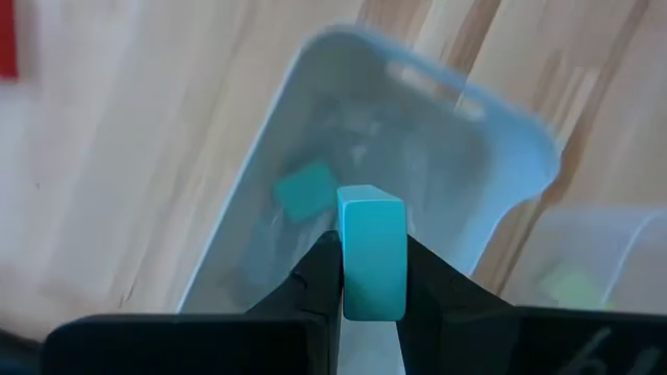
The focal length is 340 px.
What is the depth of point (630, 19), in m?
0.240
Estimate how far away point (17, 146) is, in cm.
22.6
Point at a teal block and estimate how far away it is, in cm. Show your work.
Pixel: (371, 209)
Edges: (343, 254), (406, 251)
Span in pixels = sqrt((406 - 343)**2 + (254 - 251)**2) = 63 px
True span ~ 1.5 cm
Depth = focal length * true span / span in pixels = 340 * 1.5 / 63 = 8.1 cm
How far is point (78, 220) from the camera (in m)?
0.234
